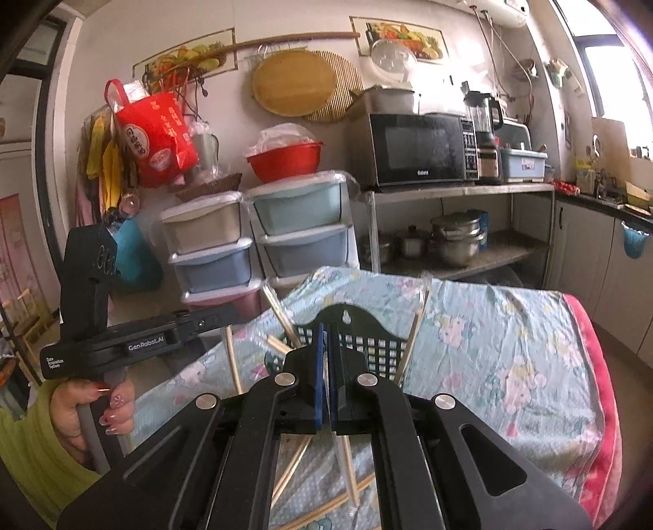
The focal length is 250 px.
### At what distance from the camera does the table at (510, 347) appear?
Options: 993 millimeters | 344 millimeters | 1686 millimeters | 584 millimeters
344 millimeters

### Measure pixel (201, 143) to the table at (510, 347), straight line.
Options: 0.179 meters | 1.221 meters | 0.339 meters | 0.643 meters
1.221 meters

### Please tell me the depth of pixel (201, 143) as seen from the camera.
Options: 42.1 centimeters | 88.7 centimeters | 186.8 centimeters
88.7 centimeters

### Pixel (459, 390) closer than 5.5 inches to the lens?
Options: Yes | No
No

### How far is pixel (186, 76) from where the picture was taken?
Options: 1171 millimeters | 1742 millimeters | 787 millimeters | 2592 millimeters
787 millimeters

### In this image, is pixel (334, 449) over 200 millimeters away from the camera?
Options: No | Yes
Yes

